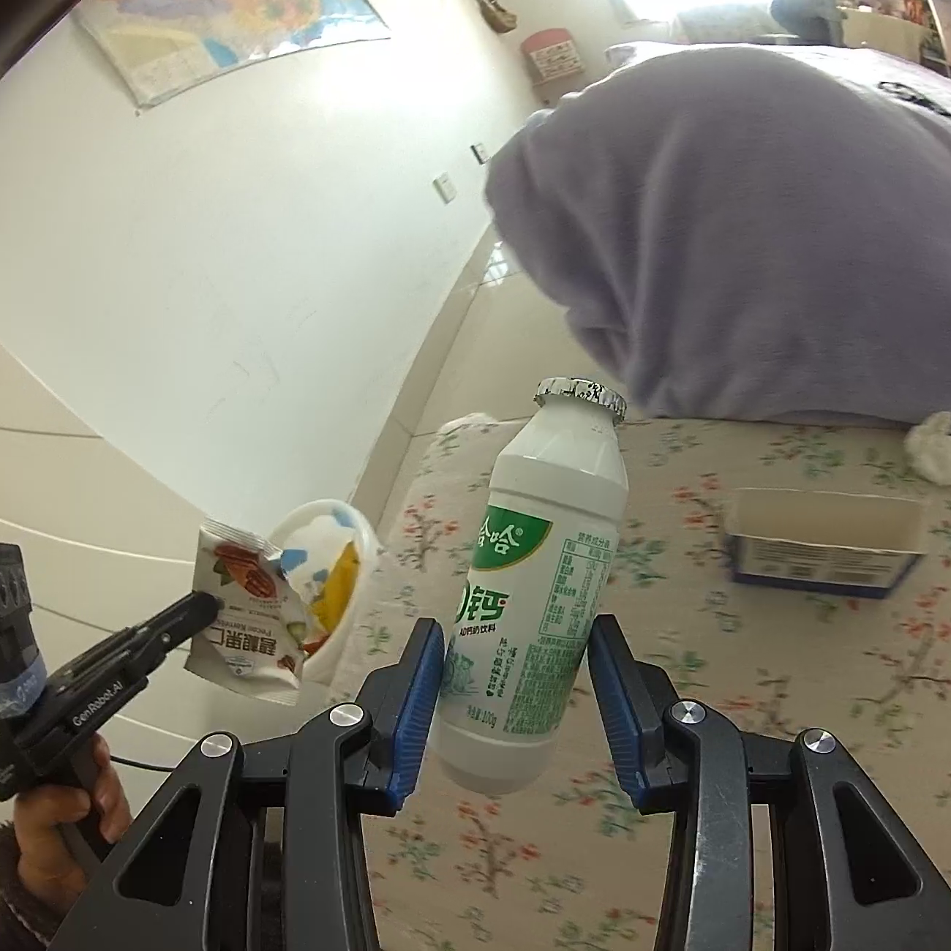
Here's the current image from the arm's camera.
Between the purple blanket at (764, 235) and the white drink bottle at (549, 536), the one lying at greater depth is the purple blanket.
